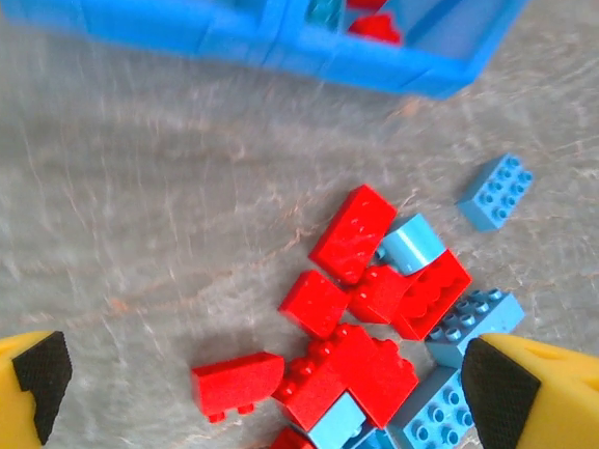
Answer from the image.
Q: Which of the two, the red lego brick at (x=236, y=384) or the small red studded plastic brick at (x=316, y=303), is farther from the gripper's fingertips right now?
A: The small red studded plastic brick
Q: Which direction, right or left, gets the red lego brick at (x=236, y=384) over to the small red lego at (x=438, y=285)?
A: Right
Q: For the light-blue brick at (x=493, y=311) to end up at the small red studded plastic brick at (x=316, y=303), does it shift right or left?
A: Left
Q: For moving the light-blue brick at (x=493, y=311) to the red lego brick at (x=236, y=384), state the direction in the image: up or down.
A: Down
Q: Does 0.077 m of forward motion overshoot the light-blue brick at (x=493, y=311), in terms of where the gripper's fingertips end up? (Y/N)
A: N
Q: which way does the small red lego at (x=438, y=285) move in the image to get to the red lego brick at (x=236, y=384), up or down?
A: Down
